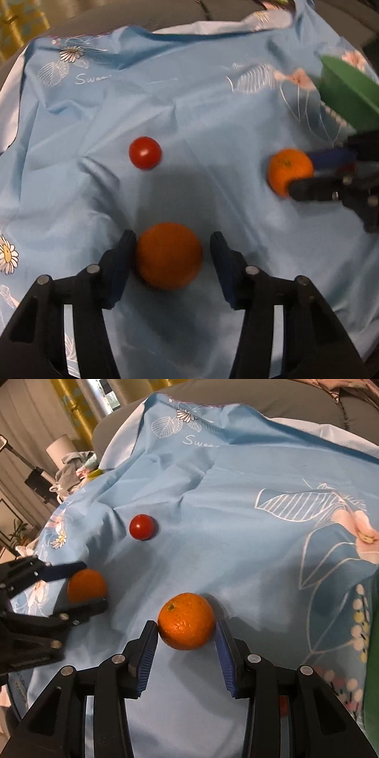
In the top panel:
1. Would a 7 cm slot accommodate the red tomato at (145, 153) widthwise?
Yes.
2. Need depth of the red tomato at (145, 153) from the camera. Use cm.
It's about 15.8 cm away.
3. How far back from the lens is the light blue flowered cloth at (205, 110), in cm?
I'd say 18.6 cm.
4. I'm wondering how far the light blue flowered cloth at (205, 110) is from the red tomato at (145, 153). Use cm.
Estimated: 8.7 cm.
